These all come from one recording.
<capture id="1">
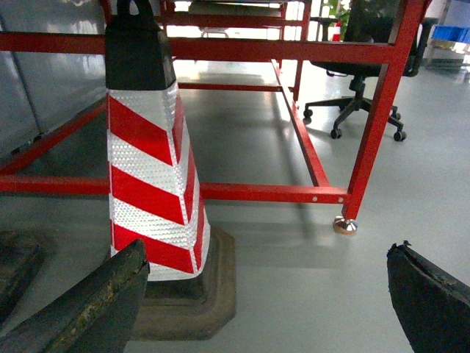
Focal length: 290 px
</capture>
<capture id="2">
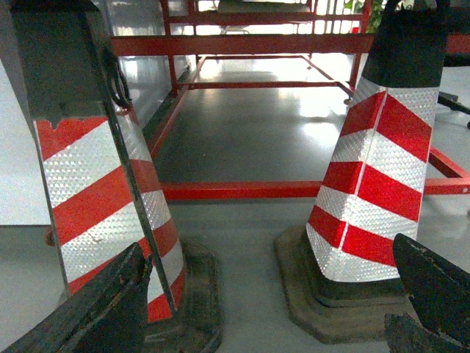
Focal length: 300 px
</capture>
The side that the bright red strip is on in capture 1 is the left.
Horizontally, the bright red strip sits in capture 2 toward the right.
